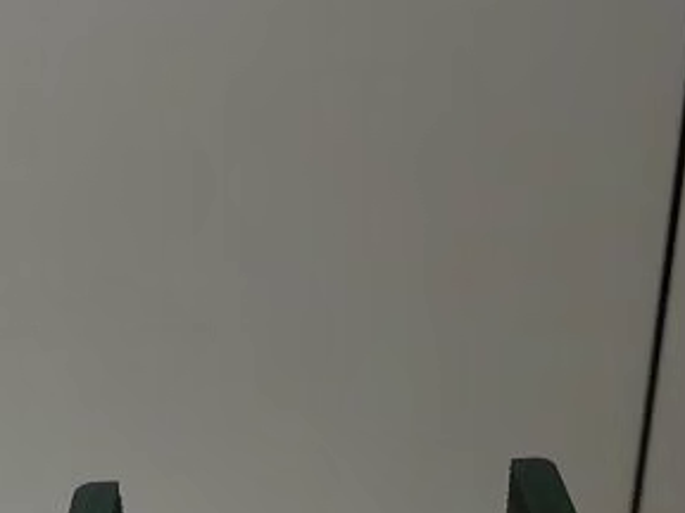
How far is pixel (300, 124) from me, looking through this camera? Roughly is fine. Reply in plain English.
About 435 mm.
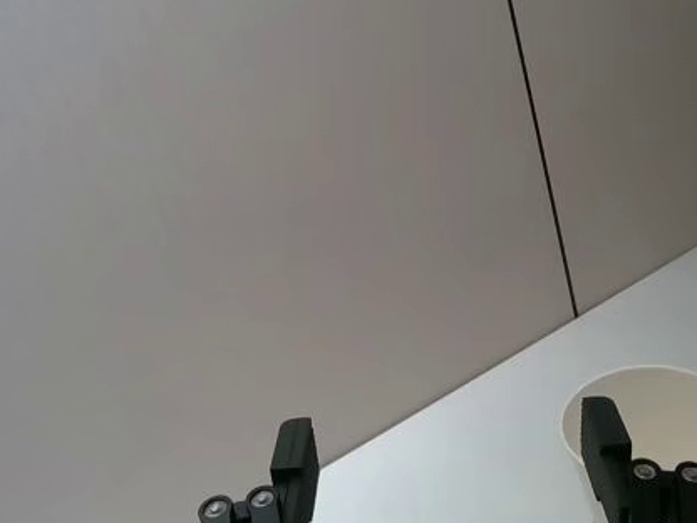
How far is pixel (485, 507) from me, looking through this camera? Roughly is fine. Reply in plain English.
About 457 mm.
